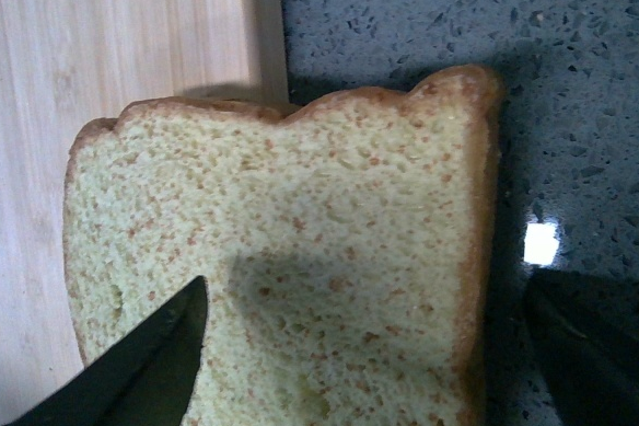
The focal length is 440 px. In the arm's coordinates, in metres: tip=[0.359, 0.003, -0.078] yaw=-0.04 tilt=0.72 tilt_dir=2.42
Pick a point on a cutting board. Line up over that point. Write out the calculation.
Cutting board: pixel (97, 16)
Where the gripper would land: (357, 289)
Error right in the picture ≈ -0.105 m
Error up in the picture ≈ 0.077 m
Picture right, in the arm's axes = (cos(yaw), sin(yaw)) = (cos(-0.04), sin(-0.04)) = (0.999, -0.040)
Picture up, in the arm's axes = (-sin(yaw), cos(yaw)) = (0.040, 0.999)
Move = error right × picture right + error up × picture up = -0.105 × (0.999, -0.040) + 0.077 × (0.040, 0.999) = (-0.102, 0.081) m
Target = tip + move = (0.359, 0.003) + (-0.102, 0.081) = (0.257, 0.084) m
Distance to move = √((-0.102)² + 0.081²) = 0.130 m
Already lined up (within 0.02 m)? 0.130 ≥ 0.02, so no
